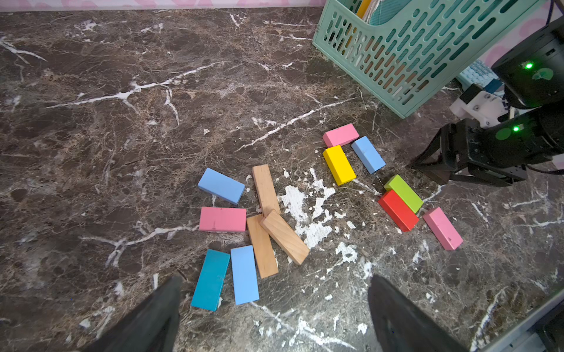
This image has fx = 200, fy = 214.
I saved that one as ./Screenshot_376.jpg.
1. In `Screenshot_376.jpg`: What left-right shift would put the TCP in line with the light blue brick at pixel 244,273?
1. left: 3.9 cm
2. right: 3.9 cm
1
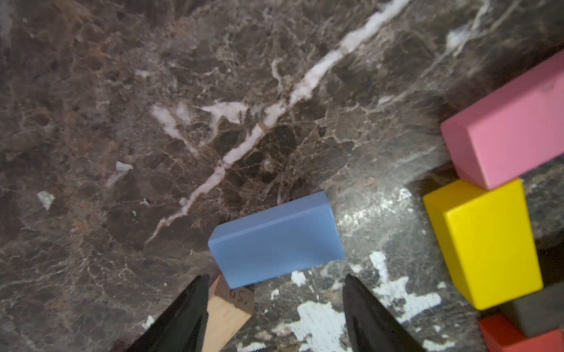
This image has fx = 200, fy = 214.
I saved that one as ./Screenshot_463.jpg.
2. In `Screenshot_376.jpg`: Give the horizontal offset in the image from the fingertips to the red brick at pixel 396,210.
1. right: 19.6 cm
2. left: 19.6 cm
1
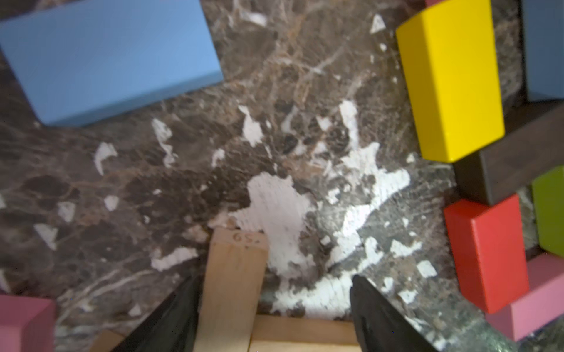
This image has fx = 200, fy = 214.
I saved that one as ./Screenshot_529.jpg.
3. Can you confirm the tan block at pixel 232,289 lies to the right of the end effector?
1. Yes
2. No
2
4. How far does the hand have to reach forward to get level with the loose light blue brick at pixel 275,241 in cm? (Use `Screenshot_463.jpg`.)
0.7 cm.
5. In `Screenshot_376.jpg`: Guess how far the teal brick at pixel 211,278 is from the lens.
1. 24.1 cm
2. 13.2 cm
1
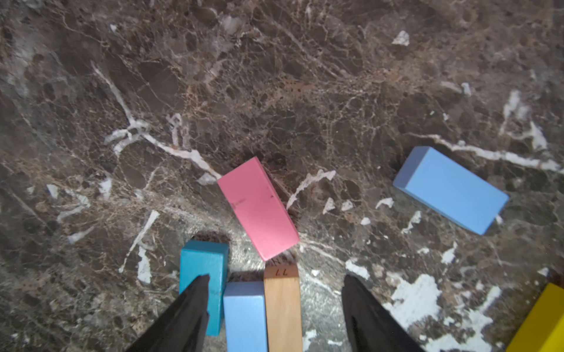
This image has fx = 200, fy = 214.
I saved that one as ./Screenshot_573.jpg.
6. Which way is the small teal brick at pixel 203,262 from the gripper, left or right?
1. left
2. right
1
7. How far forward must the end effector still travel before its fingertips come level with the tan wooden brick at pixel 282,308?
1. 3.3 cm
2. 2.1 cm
2
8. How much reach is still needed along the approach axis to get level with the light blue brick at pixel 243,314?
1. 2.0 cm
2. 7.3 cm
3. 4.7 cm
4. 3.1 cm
1
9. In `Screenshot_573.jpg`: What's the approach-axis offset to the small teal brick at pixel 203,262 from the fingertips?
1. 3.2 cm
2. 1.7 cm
1
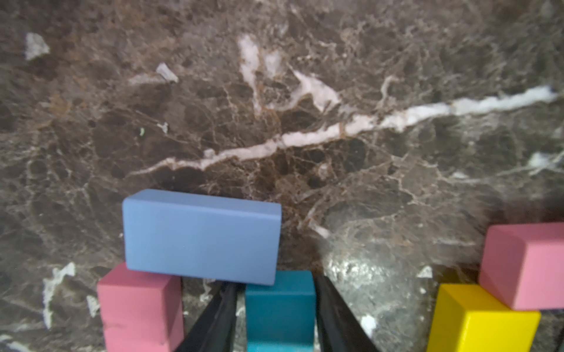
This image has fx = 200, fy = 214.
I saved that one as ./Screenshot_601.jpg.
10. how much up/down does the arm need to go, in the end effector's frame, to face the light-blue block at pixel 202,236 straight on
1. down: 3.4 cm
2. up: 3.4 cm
2
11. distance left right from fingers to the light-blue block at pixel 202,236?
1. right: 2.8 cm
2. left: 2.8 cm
2
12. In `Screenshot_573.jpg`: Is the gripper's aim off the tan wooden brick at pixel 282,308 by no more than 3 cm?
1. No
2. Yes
1
